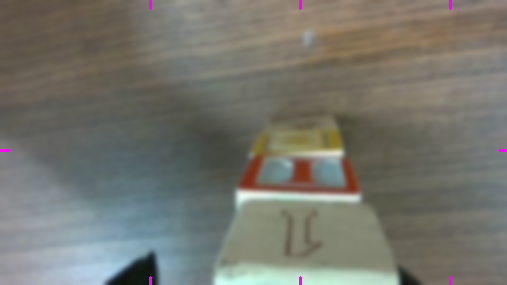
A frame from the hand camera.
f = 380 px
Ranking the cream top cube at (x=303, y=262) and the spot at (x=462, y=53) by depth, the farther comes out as the spot at (x=462, y=53).
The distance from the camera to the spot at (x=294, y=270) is 0.060 metres.
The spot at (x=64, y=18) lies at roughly 0.178 metres from the camera.
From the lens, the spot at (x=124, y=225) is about 0.203 metres away.
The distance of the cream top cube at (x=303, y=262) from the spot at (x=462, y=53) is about 0.137 metres.
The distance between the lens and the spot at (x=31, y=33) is 0.183 metres.
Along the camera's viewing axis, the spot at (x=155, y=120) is 0.185 metres out.
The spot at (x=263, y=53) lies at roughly 0.169 metres from the camera.
